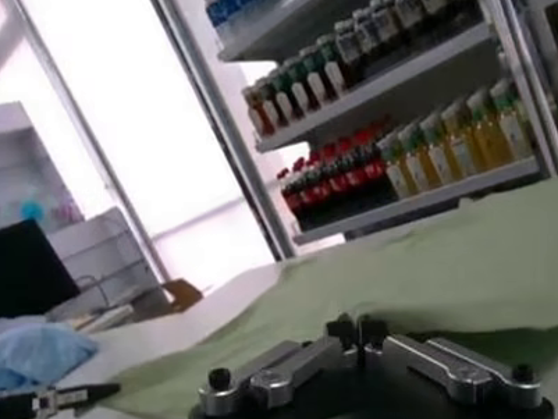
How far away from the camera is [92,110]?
3283mm

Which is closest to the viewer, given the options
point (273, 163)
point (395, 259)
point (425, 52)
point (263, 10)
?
point (395, 259)

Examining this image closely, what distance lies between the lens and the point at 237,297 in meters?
0.907

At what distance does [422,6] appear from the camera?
1.213 m

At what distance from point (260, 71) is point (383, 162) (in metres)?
1.063

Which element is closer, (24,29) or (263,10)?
(263,10)

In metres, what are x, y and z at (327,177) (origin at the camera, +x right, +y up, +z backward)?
(0.166, 0.106, -1.535)

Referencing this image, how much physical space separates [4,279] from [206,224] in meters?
1.394

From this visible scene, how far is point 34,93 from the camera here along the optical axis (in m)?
3.581

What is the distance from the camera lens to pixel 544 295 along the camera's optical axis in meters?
0.346

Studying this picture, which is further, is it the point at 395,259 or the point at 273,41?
the point at 273,41

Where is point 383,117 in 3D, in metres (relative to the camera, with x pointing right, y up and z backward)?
(0.386, 0.337, -1.671)

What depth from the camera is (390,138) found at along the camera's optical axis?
54.30 inches

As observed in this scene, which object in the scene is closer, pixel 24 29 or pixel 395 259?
pixel 395 259

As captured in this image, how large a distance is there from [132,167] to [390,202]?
2.268 meters

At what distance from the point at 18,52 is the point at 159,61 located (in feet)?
4.496

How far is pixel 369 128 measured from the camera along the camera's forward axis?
4.836ft

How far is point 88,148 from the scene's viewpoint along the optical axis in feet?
11.236

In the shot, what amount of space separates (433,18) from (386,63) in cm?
18.0

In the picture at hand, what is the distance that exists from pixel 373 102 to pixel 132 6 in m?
1.709

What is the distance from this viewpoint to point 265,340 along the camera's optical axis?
22.97 inches

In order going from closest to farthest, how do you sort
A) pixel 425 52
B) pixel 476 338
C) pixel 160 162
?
pixel 476 338 → pixel 425 52 → pixel 160 162

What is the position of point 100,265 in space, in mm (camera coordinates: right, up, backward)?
(-1234, -396, -3434)
